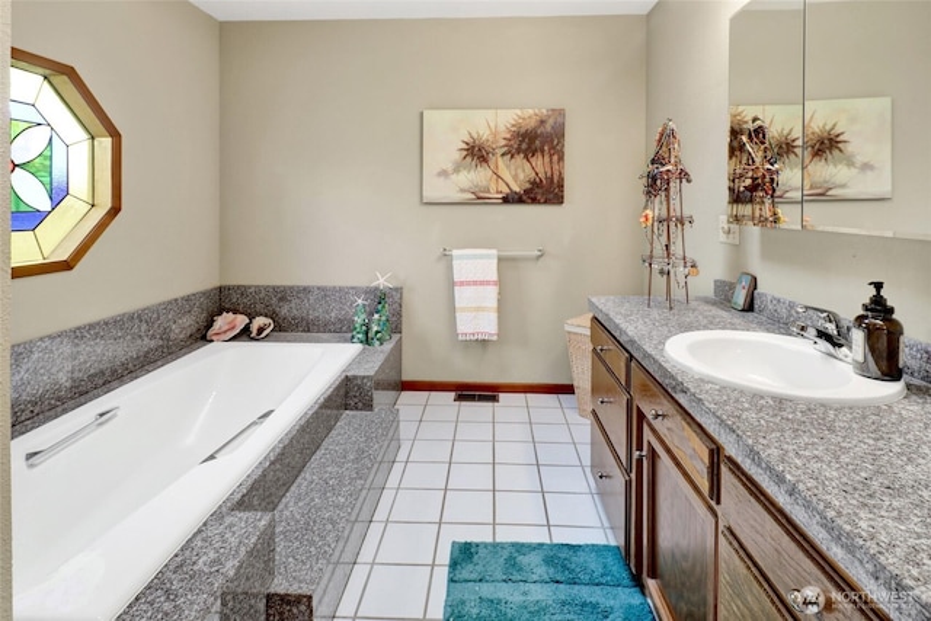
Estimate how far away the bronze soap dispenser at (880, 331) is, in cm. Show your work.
Opposite edges: (878, 280), (876, 380)
Real size: about 21.2 cm
Apparent size = sqrt((878 - 876)^2 + (380 - 280)^2) = 100 px
Focal length: about 590 px
Distance from the camera = focal length * real size / apparent size = 590 * 21.2 / 100 = 125.1 cm
